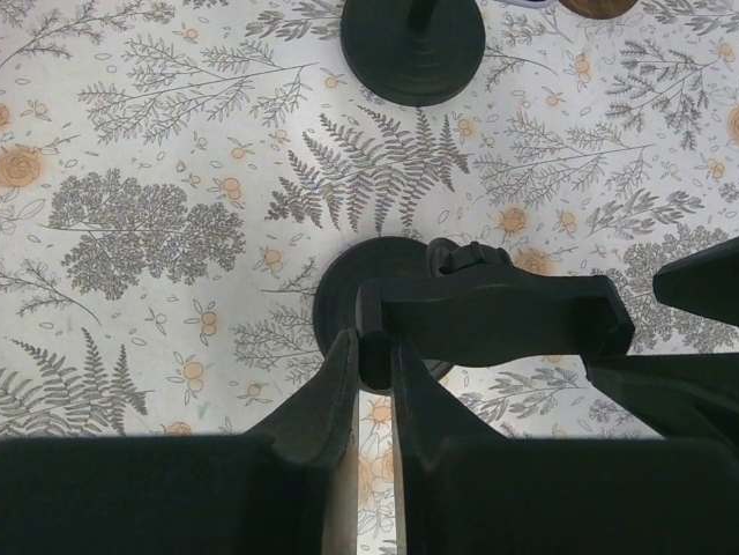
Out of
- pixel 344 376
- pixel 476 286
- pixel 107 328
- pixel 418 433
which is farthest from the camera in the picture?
pixel 107 328

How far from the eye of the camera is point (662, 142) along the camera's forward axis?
401mm

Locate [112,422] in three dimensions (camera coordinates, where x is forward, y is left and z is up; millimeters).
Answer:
(330, 169, -96)

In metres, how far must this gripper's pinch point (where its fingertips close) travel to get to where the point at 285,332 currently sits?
0.211

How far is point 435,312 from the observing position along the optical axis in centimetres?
14.0

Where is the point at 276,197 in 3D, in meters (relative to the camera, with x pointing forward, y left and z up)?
(0.361, 0.066, 0.058)

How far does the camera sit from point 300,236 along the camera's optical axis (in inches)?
14.14

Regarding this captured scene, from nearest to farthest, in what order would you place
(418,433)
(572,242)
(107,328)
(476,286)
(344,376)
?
(418,433) → (344,376) → (476,286) → (107,328) → (572,242)

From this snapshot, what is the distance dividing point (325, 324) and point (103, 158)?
0.193 metres

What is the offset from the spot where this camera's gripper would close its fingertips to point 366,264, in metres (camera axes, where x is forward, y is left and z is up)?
(0.202, 0.005, 0.030)

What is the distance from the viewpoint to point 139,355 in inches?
13.29

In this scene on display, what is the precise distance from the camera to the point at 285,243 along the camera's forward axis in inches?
14.07

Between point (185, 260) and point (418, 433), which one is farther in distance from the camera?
point (185, 260)

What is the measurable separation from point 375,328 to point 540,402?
272mm

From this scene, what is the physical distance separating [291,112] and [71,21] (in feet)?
0.550

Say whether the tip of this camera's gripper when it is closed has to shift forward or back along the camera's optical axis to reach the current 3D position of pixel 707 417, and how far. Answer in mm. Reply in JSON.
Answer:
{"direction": "back", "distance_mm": 43}

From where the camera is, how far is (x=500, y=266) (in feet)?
0.471

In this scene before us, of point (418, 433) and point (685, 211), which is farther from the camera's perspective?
point (685, 211)

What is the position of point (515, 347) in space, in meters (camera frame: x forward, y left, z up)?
(0.149, -0.044, -0.021)

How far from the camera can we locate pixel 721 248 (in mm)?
131

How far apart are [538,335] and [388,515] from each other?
24.8 cm

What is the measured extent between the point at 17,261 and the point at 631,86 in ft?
1.579

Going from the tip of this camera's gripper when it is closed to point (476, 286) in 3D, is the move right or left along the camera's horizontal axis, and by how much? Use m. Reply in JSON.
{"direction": "right", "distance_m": 0.027}

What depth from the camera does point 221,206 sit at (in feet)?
1.167

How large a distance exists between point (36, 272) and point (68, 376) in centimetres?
7.3

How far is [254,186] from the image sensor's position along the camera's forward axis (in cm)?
36.0
